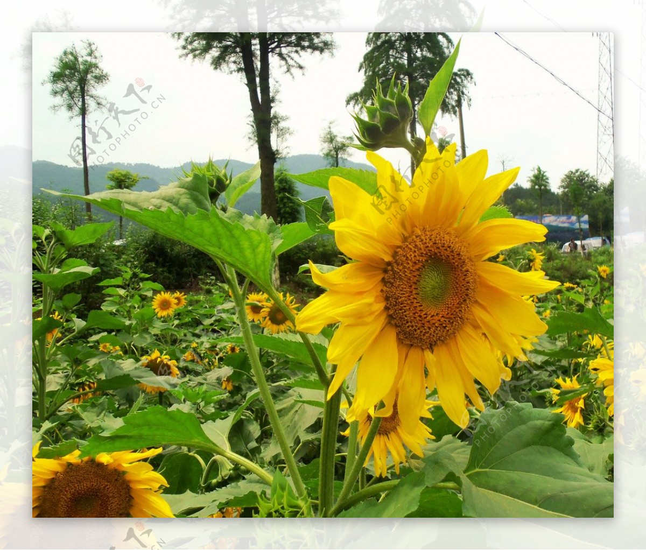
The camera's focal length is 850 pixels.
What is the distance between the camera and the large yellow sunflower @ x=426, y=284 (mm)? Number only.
742
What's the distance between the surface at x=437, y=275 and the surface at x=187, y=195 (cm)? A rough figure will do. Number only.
23
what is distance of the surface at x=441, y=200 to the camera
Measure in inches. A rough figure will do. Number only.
28
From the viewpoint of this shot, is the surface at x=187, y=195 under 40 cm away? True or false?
false
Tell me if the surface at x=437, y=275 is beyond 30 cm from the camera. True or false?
true
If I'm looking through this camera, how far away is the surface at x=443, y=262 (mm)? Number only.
733
